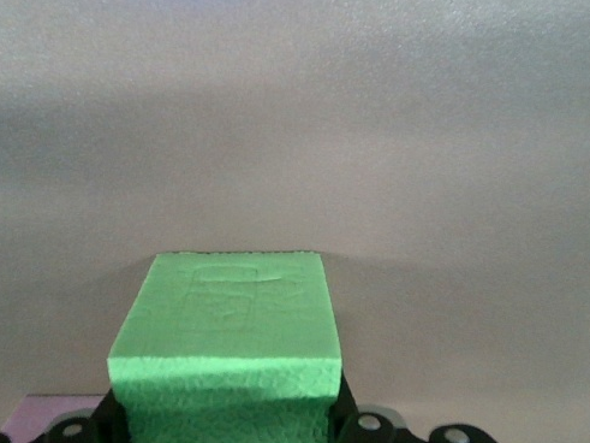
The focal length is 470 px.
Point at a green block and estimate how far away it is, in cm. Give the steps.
Position in the image: (226, 361)
Edge pixels: (109, 373), (340, 373)
Apparent span = 340 - 109 = 231 px
True span ≈ 5.8 cm
Distance from the camera = focal length × true span / apparent span = 470 × 5.8 / 231 = 11.8 cm
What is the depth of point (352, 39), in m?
0.15
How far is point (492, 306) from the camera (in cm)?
17.8
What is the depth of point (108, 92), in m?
0.15
